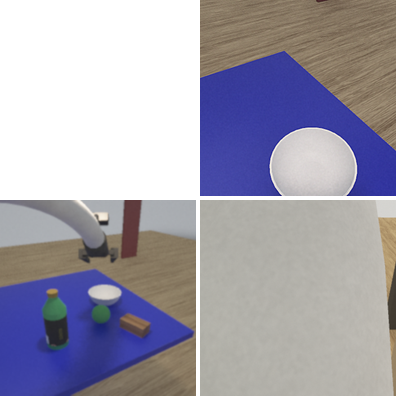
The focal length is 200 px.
does the bowl located at column 313, row 164 exceed 0.63 metres in distance from the camera
Reply YES or NO.
Answer:
NO
does the surface at column 248, row 100 exceed 0.3 metres in distance from the camera
Reply YES or NO.
Answer:
YES
does the surface at column 230, row 94 exceed 1 metre in distance from the camera
Reply YES or NO.
Answer:
NO
does the surface at column 328, row 68 exceed 0.7 metres in distance from the camera
Reply YES or NO.
Answer:
YES
does the surface at column 295, row 121 exceed 0.8 metres in distance from the camera
Reply YES or NO.
Answer:
NO
does the surface at column 378, row 104 exceed 2.6 metres in distance from the camera
Reply YES or NO.
Answer:
NO
Checking: how far is the surface at column 313, row 35 from my camera right now? Report lengths in meters.
Answer:
2.238
What's the distance from my viewpoint to the surface at column 343, row 54? Report lengths in meters.
Answer:
1.965
